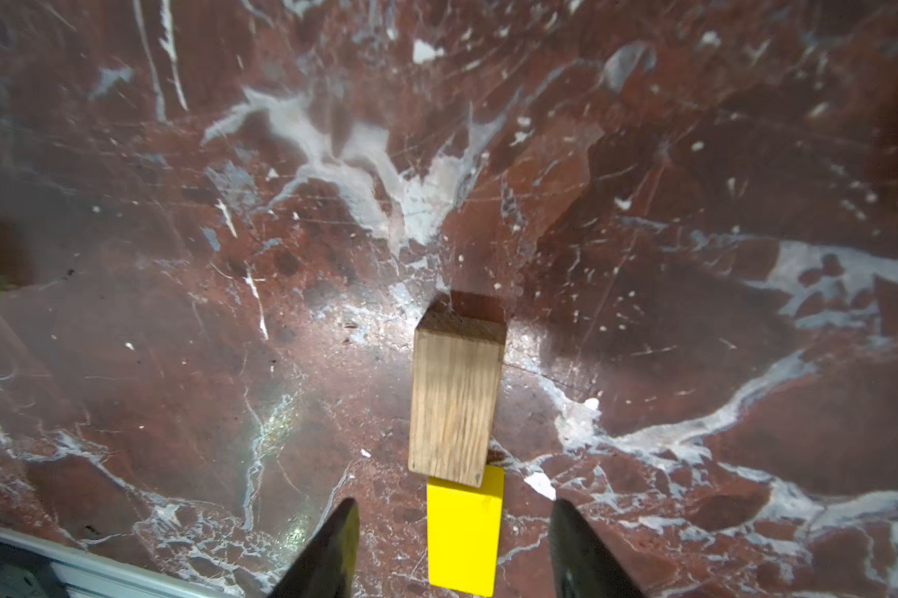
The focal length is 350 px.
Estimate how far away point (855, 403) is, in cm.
11.0
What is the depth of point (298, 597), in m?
0.06
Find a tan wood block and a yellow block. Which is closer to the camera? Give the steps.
Tan wood block: at (457, 398), depth ~ 12.0 cm
Yellow block: at (464, 534), depth ~ 14.6 cm
Comparison: 12.0 < 14.6
Answer: tan wood block
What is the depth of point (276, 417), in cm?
16.2
